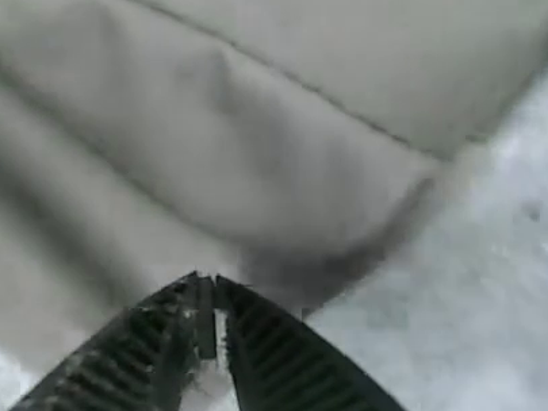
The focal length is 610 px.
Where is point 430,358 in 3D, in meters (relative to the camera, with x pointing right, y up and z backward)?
(0.037, -0.036, -0.147)

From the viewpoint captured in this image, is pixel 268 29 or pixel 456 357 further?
pixel 456 357

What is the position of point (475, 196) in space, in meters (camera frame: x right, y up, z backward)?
(0.041, 0.002, -0.128)

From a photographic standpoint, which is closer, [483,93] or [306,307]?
[483,93]

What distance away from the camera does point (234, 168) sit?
0.418 ft

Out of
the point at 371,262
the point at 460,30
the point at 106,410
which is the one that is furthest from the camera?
the point at 371,262

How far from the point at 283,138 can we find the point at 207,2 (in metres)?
0.030

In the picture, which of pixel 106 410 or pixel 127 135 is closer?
pixel 106 410

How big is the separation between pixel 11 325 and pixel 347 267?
0.266 feet

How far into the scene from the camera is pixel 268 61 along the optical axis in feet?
0.388

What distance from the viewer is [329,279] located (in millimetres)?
138

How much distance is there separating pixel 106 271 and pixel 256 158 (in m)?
0.045

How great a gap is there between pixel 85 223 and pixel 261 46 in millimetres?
55

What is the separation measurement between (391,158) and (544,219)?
0.035 m

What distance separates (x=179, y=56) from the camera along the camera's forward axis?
0.117m

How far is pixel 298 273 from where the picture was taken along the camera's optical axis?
0.455 feet

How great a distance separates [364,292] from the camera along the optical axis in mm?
139

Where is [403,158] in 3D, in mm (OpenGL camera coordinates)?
(26, 9, -124)

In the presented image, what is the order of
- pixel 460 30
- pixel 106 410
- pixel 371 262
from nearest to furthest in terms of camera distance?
pixel 106 410
pixel 460 30
pixel 371 262

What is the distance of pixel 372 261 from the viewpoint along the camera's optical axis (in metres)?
0.135

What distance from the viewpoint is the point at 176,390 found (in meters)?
0.107

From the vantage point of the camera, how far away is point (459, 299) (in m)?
0.139

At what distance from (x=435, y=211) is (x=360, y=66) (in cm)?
3.5
